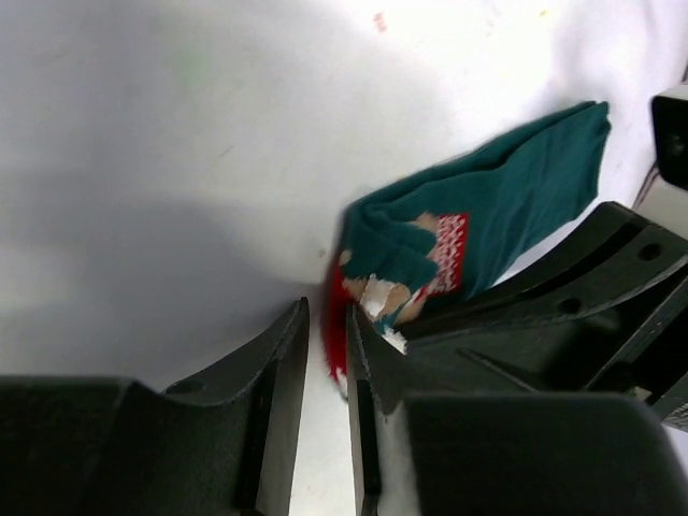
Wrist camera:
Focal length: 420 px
> I want to know how far point (553, 289) is from the camera.
17.2 cm
> From the camera, how far is point (587, 183)?
29.1 cm
> In terms of distance to the camera, which is greater: point (434, 152) or point (576, 448)?
point (434, 152)
> Estimate depth: point (443, 186).
17.2 cm
